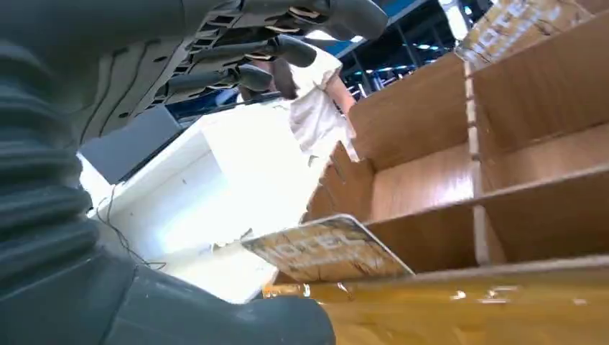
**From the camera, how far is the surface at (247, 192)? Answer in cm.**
Around 53 centimetres.

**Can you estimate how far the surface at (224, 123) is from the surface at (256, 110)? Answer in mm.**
Just about 96 millimetres.

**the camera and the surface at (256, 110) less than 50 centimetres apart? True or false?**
false

